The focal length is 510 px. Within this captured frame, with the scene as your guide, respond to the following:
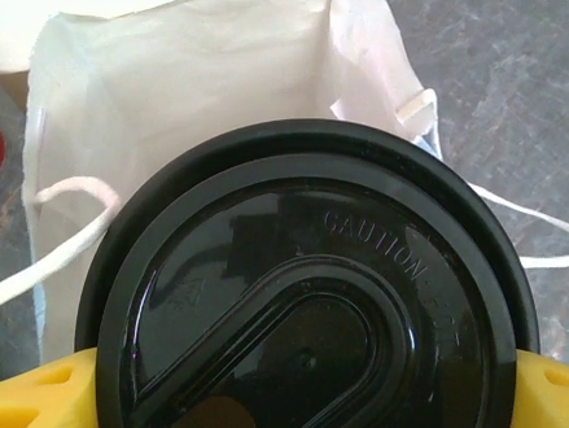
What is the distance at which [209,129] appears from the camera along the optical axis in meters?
0.219

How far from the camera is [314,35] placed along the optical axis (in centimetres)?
21.3

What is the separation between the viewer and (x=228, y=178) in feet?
0.285

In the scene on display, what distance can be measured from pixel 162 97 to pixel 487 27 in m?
0.427

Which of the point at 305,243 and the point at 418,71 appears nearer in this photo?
the point at 305,243

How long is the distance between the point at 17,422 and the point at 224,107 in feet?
0.535

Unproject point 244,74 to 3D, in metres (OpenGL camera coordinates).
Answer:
(-0.017, 0.059, -0.213)

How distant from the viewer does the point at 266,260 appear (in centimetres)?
8.7

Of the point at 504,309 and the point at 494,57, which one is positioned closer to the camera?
the point at 504,309

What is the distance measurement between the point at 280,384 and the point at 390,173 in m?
0.041

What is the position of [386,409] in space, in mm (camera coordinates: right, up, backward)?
(17, -32, -84)

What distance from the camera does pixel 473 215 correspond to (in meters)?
0.090

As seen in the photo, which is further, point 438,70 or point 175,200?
point 438,70

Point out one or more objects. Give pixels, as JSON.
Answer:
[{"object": "white handle cord", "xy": [1, 288]}]

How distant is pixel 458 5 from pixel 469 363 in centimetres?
52.0

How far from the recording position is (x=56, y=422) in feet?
0.231

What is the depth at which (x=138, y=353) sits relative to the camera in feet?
0.280

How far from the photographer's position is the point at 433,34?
19.92 inches
